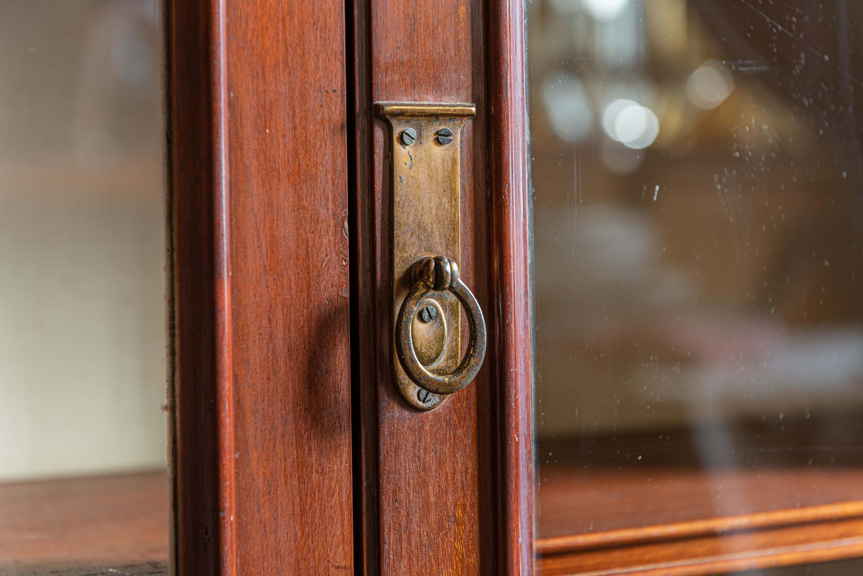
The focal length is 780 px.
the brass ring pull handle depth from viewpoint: 23.8 centimetres
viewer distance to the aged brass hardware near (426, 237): 24.9 centimetres
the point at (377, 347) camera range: 24.6 centimetres
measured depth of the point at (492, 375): 25.5 centimetres
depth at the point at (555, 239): 26.6 centimetres
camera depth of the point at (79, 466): 23.6 centimetres
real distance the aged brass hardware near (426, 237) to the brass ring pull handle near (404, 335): 3.3 centimetres
